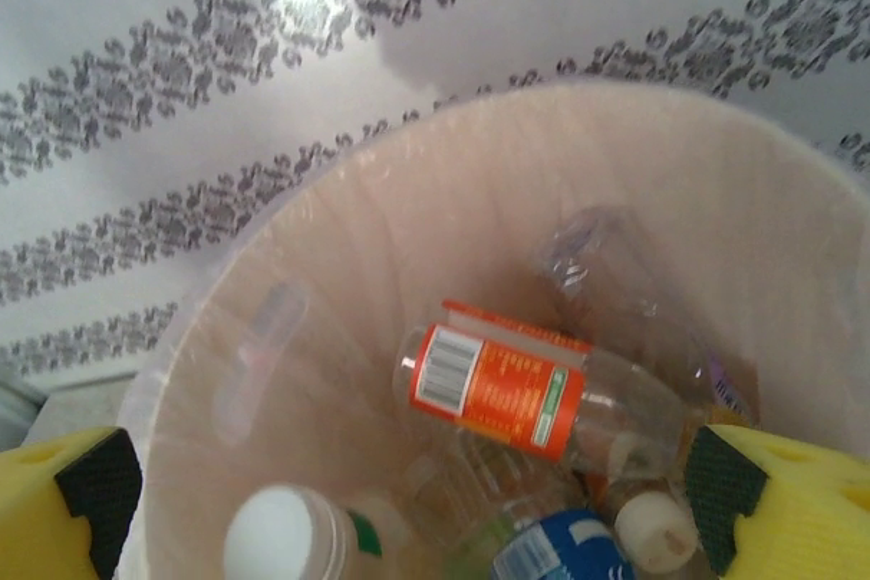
[INFO] tool tip to the orange-labelled bottle located at (x=500, y=394) (cm): 17
[INFO] distance, fingertips to the blue-labelled bottle located at (x=554, y=559) (cm): 19
[INFO] L/R offset to the white-capped bottle located at (x=282, y=537) (cm; positive means right): -4
